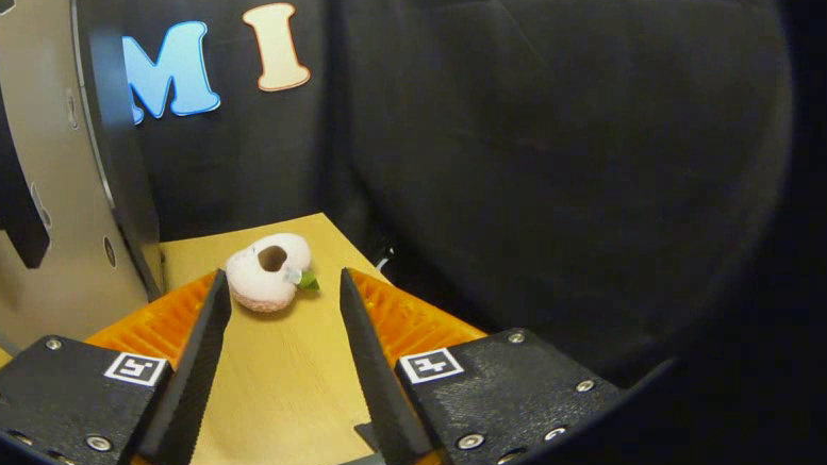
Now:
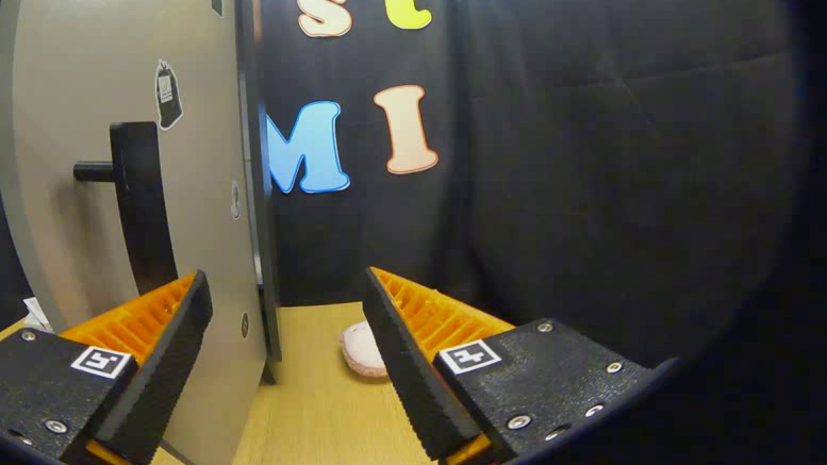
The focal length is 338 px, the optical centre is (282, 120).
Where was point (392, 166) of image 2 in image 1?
[262, 83]
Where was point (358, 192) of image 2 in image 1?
[229, 111]
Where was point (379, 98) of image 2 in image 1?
[247, 16]
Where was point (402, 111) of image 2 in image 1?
[272, 28]
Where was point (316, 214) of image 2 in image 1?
[188, 137]
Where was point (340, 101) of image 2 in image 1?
[207, 21]
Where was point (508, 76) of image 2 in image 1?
out of view
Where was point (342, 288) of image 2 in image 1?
[229, 218]
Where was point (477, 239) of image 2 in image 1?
[358, 158]
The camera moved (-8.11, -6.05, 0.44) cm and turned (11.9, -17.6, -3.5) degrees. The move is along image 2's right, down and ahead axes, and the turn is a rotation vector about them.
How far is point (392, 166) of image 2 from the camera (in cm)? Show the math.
Match in image 1: (262, 83)
Lens distortion: too large to triangulate
Depth by eye ≈ 94.2 cm
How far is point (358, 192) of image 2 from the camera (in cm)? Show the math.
Match in image 1: (229, 111)
Lens distortion: too large to triangulate
Depth by eye ≈ 93.1 cm
